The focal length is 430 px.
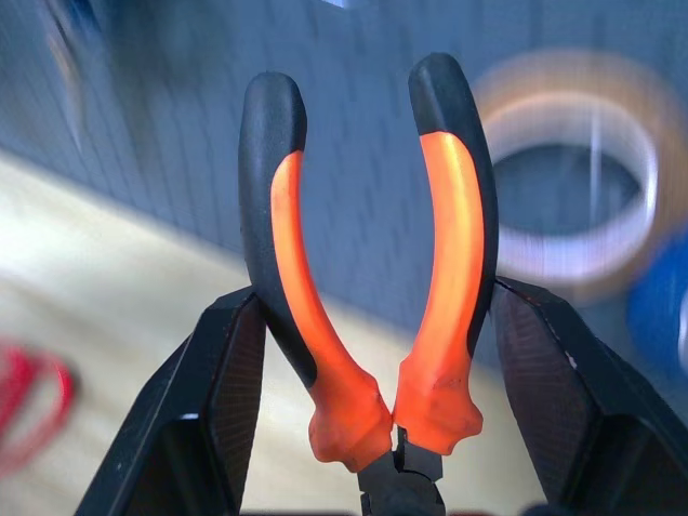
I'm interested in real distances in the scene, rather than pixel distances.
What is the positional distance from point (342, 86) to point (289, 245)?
0.150m

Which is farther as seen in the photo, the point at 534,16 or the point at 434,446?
the point at 534,16

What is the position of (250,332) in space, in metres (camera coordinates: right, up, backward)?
(-0.019, -0.015, -0.084)

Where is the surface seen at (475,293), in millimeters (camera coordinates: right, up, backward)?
(27, -7, -89)

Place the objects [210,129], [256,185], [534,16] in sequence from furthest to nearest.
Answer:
1. [210,129]
2. [534,16]
3. [256,185]

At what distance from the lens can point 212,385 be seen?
0.065m

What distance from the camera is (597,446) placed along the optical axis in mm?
63

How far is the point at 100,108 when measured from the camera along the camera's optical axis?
296mm

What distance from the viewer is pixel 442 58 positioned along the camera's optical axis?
0.312ft

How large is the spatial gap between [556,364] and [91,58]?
31.2cm

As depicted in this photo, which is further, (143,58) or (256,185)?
(143,58)

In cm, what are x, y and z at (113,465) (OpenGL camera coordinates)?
(-3.2, -2.9, -5.8)

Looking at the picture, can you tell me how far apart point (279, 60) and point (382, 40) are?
0.057 metres

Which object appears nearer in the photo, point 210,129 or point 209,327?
point 209,327

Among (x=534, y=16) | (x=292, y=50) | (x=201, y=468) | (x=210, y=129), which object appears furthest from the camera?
(x=210, y=129)

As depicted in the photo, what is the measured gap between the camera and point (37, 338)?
0.311 m

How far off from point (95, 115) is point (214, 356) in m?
0.308

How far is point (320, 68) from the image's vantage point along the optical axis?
210mm

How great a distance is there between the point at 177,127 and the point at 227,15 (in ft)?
0.299

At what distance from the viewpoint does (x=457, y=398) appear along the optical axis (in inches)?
3.58

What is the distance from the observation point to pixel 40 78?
301 mm

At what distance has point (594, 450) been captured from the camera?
64mm
